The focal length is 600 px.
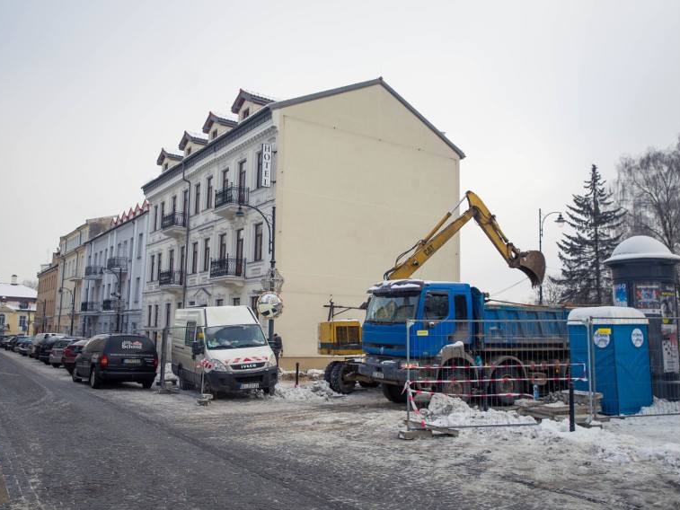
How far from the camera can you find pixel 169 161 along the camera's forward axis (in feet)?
140

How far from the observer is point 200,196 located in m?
36.9

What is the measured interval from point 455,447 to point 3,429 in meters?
7.84

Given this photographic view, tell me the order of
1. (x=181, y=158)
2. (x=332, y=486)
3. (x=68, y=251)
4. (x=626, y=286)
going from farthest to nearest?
(x=68, y=251), (x=181, y=158), (x=626, y=286), (x=332, y=486)

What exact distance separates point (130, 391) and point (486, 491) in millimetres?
14179

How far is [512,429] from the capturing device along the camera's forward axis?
33.2 ft

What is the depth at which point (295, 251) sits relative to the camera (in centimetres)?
2799

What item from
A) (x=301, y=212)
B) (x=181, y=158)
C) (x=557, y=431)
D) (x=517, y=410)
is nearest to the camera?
(x=557, y=431)

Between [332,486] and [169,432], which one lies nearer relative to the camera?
[332,486]

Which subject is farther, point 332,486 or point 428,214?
point 428,214

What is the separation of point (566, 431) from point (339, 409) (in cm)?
571

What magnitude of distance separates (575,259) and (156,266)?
31.8 meters

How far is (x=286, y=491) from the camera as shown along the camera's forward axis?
6587mm

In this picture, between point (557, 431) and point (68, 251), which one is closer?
point (557, 431)

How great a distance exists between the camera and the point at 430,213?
33138mm

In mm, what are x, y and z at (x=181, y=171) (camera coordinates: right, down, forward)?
(-10413, -5533, 39546)

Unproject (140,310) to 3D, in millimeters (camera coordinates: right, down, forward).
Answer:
(-14877, 4115, 44739)

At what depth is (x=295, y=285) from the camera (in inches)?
1095

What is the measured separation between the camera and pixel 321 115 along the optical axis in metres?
29.5

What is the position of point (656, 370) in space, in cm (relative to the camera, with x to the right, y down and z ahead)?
(664, 243, 1283)

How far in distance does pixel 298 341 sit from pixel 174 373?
342 inches

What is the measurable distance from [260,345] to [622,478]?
1127 cm

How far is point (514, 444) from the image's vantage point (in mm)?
9259
